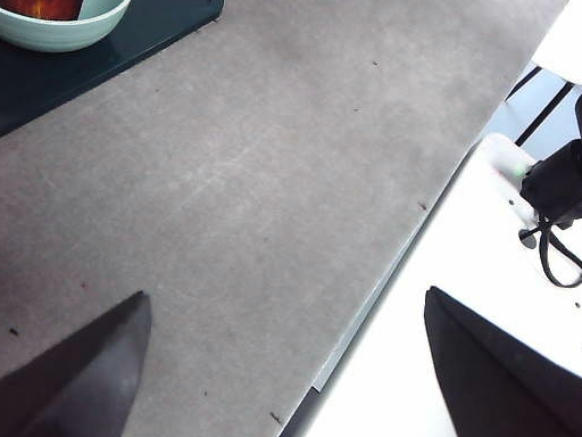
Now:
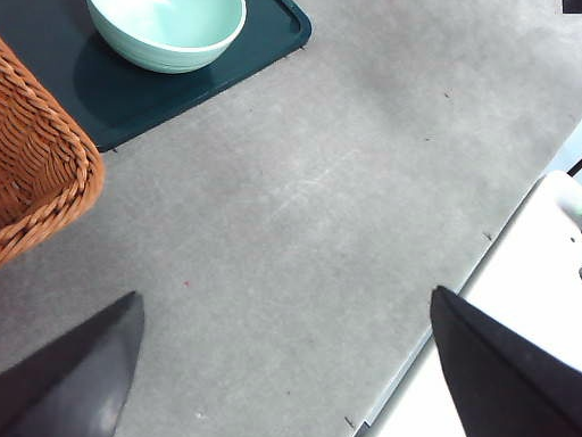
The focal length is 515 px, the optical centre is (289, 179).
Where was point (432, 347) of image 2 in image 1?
[366, 327]
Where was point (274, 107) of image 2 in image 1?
[184, 85]
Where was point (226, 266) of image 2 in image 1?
[131, 262]
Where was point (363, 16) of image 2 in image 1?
out of view
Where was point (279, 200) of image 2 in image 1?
[191, 186]
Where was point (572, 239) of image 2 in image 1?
[510, 202]
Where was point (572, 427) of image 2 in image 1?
on the gripper
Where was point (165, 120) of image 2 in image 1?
[55, 106]
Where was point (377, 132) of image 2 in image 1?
[301, 105]
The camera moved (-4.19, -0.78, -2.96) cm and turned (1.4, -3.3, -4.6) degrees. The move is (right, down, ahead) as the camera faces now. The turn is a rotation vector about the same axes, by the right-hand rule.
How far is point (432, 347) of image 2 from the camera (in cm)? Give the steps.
In image 1: (366, 327)
Lens distortion: small
Without the rotation = (366, 327) rotated by (-1.4, 3.3, 4.6) degrees = (384, 349)
Shift in x = 384 - 432 = -48 px
Pixels from centre = 384 - 289 = 95 px
Depth = (focal length × move right - pixels from centre × move ahead) / shift = (515 × (-4.19) - 95 × (-2.96)) / (-48) = (-2157.85 - (-281.2)) / (-48) = -1876.65 / (-48) = 39.1 cm
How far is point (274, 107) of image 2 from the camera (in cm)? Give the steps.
In image 1: (184, 85)
Lens distortion: small
Without the rotation = (184, 85) rotated by (-1.4, 3.3, 4.6) degrees = (222, 92)
Shift in x = 222 - 274 = -52 px
Pixels from centre = 222 - 289 = -67 px
Depth = (focal length × move right - pixels from centre × move ahead) / shift = (515 × (-4.19) - (-67) × (-2.96)) / (-52) = (-2157.85 - 198.32) / (-52) = -2356.17 / (-52) = 45.3 cm
